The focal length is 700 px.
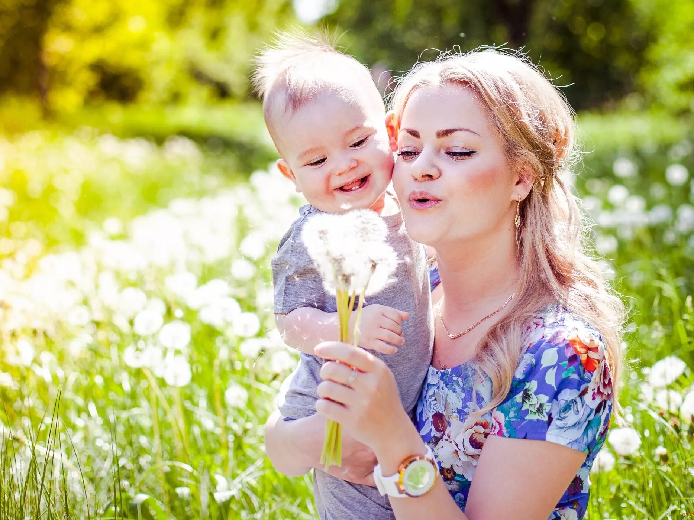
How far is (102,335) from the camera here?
3.65 metres

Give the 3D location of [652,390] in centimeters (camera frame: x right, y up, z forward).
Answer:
(112, -48, 258)

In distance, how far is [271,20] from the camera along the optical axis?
21.2m

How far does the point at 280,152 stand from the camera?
2055 millimetres

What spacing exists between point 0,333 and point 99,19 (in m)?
17.1

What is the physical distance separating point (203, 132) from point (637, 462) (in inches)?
572

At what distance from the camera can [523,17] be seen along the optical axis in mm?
14009

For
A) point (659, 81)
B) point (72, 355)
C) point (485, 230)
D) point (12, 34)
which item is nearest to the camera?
point (485, 230)

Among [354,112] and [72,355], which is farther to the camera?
[72,355]

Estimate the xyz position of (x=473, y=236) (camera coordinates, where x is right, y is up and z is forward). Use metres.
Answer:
(0.33, 0.06, 1.81)

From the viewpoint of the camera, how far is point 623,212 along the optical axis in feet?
15.4

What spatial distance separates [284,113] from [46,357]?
6.82 feet

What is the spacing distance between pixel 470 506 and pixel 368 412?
16.2 inches

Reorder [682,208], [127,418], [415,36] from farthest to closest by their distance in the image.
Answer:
[415,36], [682,208], [127,418]

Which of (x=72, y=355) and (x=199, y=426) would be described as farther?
(x=72, y=355)

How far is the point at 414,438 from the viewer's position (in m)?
1.44

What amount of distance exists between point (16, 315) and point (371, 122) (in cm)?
247

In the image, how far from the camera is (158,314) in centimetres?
306

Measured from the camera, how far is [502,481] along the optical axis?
1.54 metres

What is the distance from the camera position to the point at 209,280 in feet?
15.0

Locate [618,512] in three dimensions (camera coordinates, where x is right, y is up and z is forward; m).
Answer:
(0.89, -0.82, 2.28)

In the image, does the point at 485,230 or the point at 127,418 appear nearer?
the point at 485,230

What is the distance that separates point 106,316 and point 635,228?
3.53 meters
